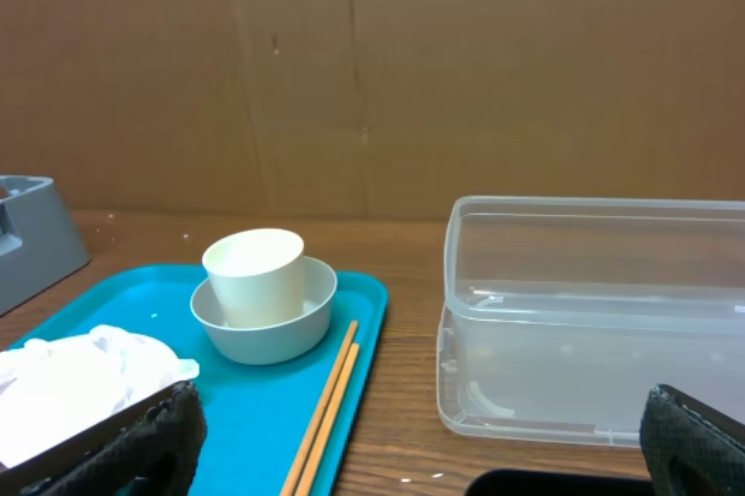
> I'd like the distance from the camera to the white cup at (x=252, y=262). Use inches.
Its depth is about 13.7 inches.
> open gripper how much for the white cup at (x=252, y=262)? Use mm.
Roughly 66 millimeters.
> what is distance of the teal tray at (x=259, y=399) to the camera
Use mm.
341 millimeters.
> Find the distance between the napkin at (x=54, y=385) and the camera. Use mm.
The depth is 302 millimeters.
